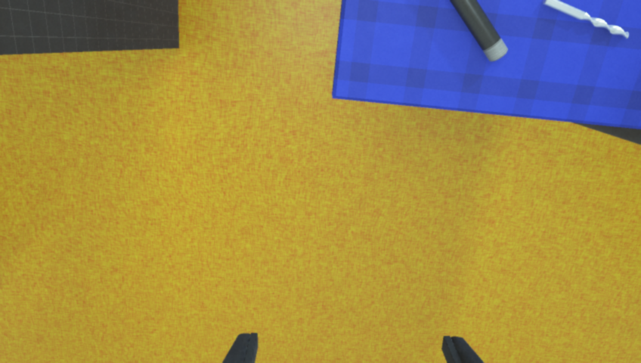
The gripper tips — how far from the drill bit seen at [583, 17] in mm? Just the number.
234
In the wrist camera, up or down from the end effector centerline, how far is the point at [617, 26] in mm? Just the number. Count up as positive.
91
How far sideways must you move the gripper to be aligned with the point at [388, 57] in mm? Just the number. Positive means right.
33
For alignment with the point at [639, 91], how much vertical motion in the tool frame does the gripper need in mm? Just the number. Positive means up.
53
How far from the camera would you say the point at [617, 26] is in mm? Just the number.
234
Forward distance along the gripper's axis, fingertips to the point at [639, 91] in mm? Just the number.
159
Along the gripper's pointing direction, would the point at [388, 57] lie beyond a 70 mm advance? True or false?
true
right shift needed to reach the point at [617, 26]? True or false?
true
